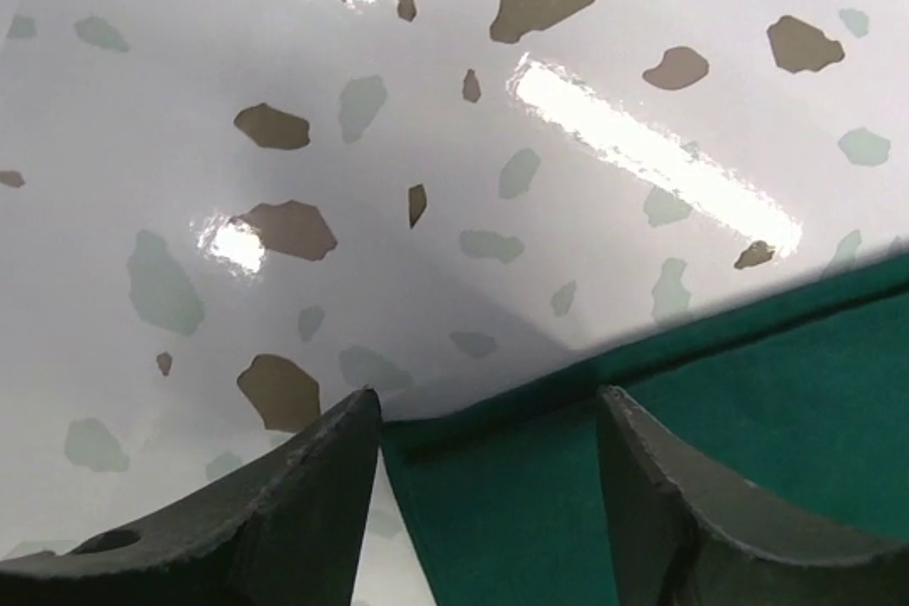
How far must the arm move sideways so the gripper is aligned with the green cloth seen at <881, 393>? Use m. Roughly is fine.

right: 0.10 m

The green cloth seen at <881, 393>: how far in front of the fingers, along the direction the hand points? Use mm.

15 mm

